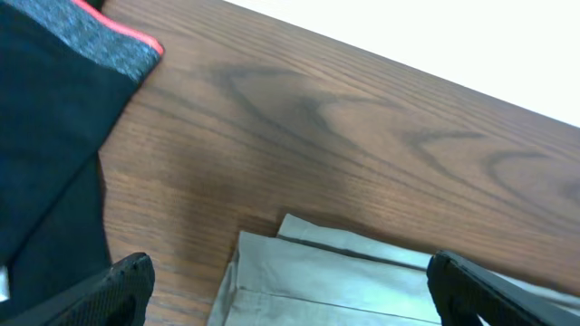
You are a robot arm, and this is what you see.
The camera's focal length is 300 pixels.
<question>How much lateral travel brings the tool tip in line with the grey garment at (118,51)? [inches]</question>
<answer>left: 5.6</answer>
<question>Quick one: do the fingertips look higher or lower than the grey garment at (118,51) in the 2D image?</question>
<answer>lower</answer>
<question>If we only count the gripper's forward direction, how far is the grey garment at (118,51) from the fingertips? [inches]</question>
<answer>7.2</answer>
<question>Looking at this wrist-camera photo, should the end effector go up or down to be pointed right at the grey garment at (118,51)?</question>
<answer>up</answer>
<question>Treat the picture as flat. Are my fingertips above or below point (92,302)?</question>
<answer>above</answer>
